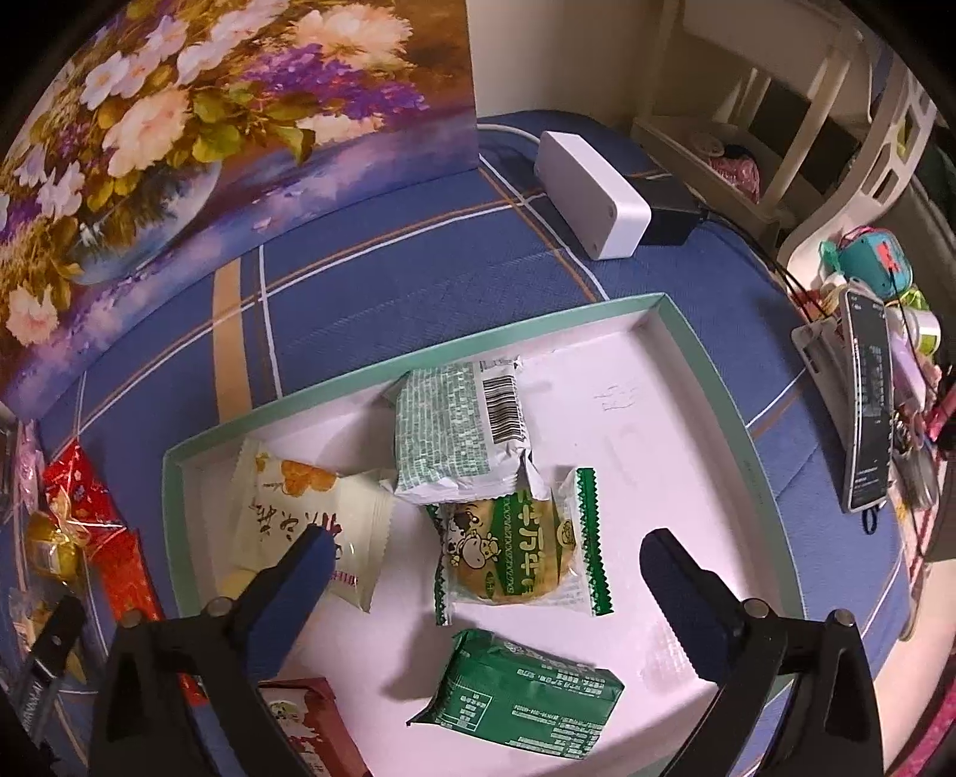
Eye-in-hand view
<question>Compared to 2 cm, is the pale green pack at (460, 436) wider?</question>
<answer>Yes.</answer>
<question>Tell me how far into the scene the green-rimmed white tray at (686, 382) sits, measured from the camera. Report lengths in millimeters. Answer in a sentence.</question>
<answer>Looking through the camera, the green-rimmed white tray at (686, 382) is about 183 mm away.</answer>
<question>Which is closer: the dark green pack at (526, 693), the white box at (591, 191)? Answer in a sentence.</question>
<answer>Depth-wise, of the dark green pack at (526, 693) and the white box at (591, 191), the nearer is the dark green pack.</answer>
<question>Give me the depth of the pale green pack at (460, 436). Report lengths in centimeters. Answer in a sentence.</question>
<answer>Looking through the camera, the pale green pack at (460, 436) is about 13.9 cm away.</answer>
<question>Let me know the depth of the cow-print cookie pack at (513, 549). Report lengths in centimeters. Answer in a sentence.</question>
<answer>Along the camera's viewing axis, the cow-print cookie pack at (513, 549) is 13.9 cm out.</answer>
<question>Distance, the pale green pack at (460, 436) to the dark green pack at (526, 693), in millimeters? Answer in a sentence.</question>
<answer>The pale green pack at (460, 436) and the dark green pack at (526, 693) sit about 108 mm from each other.</answer>
